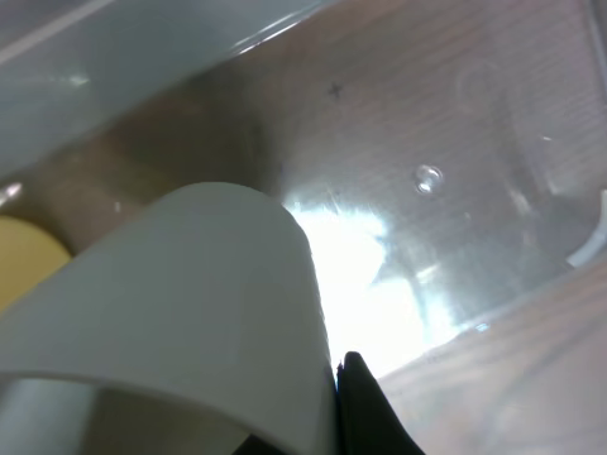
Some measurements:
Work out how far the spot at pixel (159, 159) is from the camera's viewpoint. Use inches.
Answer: 6.5 inches
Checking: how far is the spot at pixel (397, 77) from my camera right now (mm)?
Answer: 159 millimeters
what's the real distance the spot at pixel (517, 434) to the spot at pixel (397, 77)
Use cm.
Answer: 20.4 centimeters
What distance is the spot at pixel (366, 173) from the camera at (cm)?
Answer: 17.1 centimeters
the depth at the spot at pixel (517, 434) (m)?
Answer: 0.222 meters
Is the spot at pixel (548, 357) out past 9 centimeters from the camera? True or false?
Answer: True
